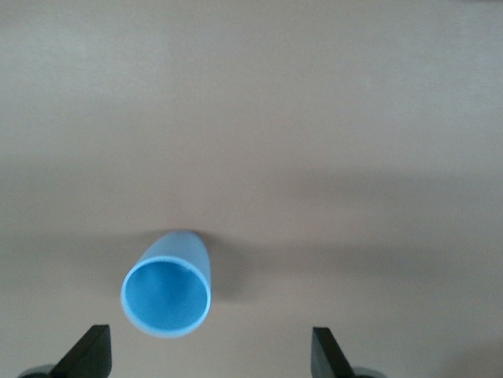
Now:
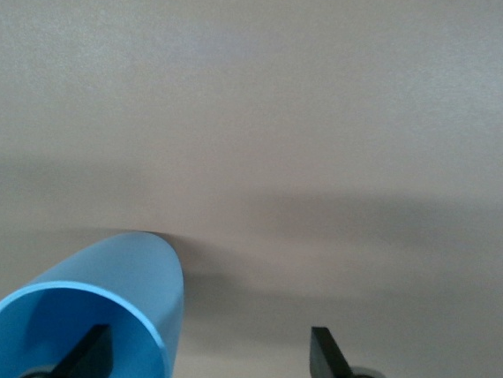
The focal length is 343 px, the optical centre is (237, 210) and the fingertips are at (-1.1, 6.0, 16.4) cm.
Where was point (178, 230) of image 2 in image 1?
[211, 225]
